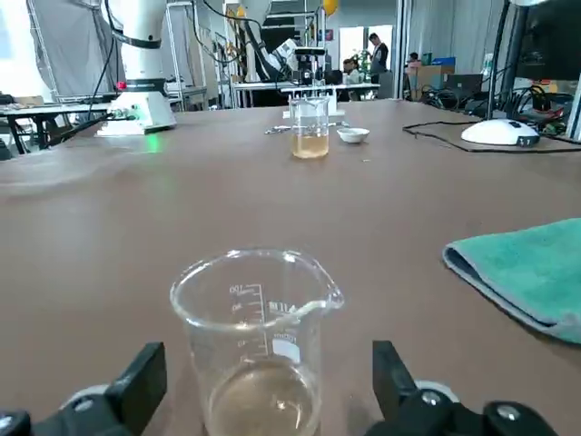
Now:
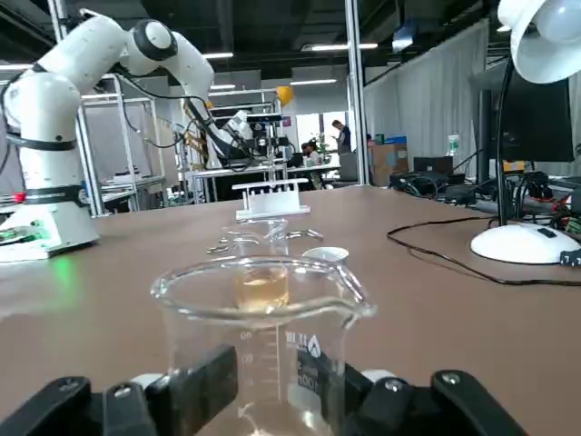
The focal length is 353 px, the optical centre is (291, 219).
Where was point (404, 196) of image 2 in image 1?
[429, 108]
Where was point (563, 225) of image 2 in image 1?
[542, 127]
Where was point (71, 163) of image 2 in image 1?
[158, 60]
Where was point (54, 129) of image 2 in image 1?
[148, 29]
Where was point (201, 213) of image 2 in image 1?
[251, 113]
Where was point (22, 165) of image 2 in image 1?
[122, 59]
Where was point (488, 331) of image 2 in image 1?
[444, 166]
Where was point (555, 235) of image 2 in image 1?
[520, 126]
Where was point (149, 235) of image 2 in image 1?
[214, 124]
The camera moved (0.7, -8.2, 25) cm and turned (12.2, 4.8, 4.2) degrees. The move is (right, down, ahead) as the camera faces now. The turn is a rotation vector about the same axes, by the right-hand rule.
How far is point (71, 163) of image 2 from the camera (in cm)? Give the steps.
Match in image 1: (158, 60)
Lens distortion: small
With the camera's turn undone = (158, 60) rotated by (-12.2, -4.8, -4.2) degrees = (125, 150)
Shift in x = 125 - 71 = 54 px
Pixels from centre = 125 - 291 = -166 px
Depth = (focal length × move right - pixels from centre × move ahead) / shift = (353 × 0.7 - (-166) × 25) / 54 = (247.1 - (-4150)) / 54 = 4397.1 / 54 = 81.4 cm
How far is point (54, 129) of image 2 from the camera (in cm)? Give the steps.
Match in image 1: (148, 29)
Lens distortion: small
With the camera's turn undone = (148, 29) rotated by (-12.2, -4.8, -4.2) degrees = (115, 123)
Shift in x = 115 - 54 = 61 px
Pixels from centre = 115 - 291 = -176 px
Depth = (focal length × move right - pixels from centre × move ahead) / shift = (353 × 0.7 - (-176) × 25) / 61 = (247.1 - (-4400)) / 61 = 4647.1 / 61 = 76.2 cm
